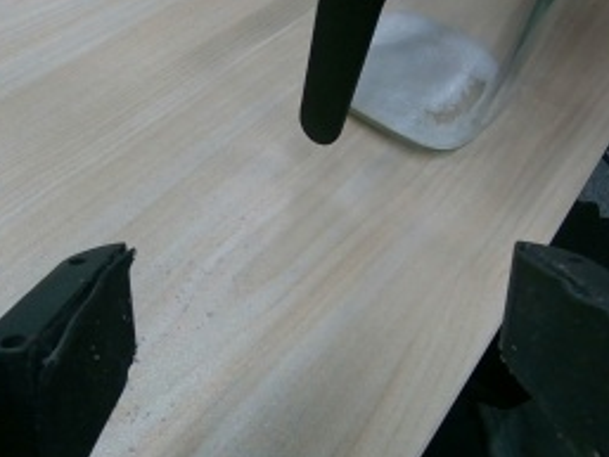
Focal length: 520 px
Q: How much distance separates the camera from the jar near column 441, row 69?
A: 6.7 inches
Q: Distance of the spot at pixel column 316, row 162 from camera < 3.2 inches? (Y/N)
A: N
Q: closer one? the spot at pixel column 167, row 356 / the spot at pixel column 529, row 282
A: The spot at pixel column 529, row 282
Q: Tell me: the spot at pixel column 107, row 335 or the spot at pixel column 456, row 344, which is nearer the camera?
A: The spot at pixel column 107, row 335
Q: Is the spot at pixel column 155, row 363 less than 2 inches out from the lens? (Y/N)
A: N
Q: Camera distance of the spot at pixel column 245, row 280?
A: 6.1 inches
